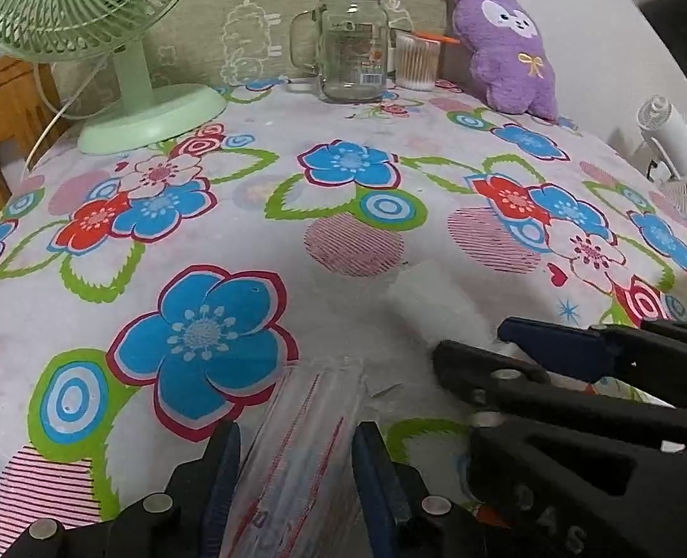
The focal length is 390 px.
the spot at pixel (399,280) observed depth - 0.159 m
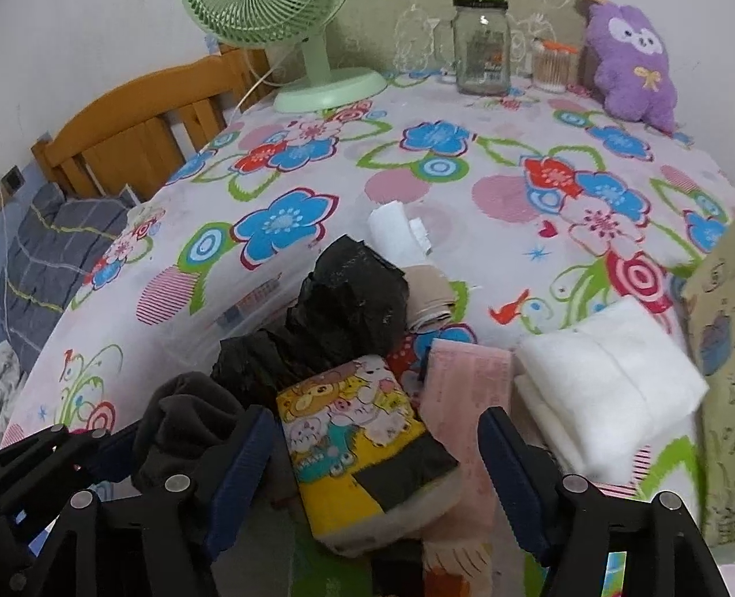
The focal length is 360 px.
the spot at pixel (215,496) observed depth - 0.067 m
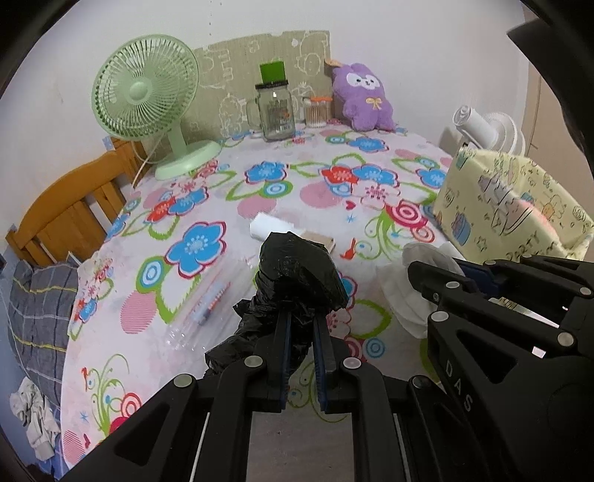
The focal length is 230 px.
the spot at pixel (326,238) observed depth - 0.219 m
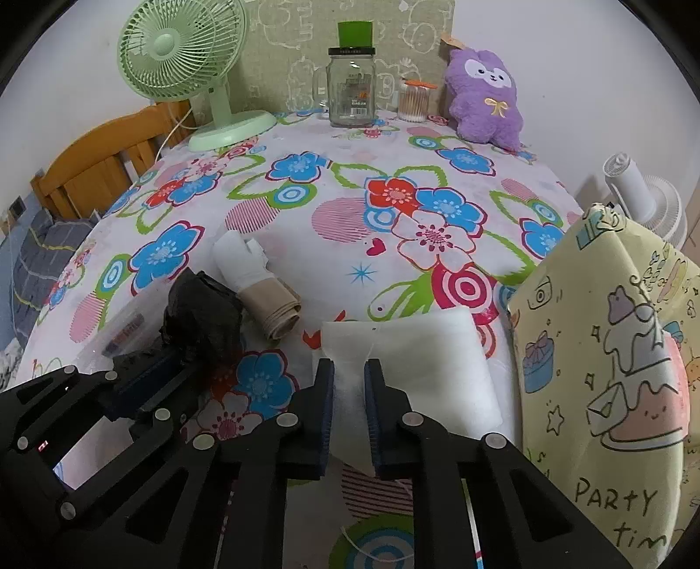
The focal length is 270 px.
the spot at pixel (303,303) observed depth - 0.169 m
